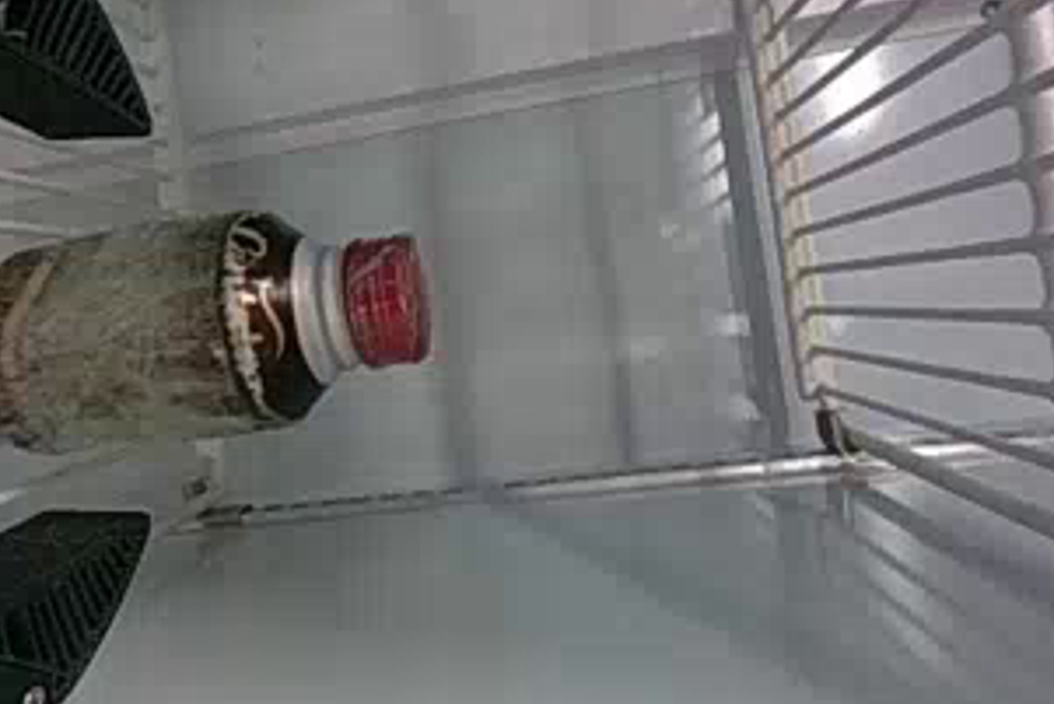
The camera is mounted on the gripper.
Operator: Figure out the length of the red cap @ [386, 309]. (Unit: inches)
Robot: 1.4 inches.
Operator: Let me know the depth of the red cap @ [386, 309]. (Unit: inches)
Robot: 8.3 inches.
Operator: please estimate depth for the bottle @ [180, 327]
(Unit: inches)
Robot: 8.0 inches.
Operator: Could you tell me the width of the red cap @ [386, 309] (inches)?
Robot: 0.9 inches.
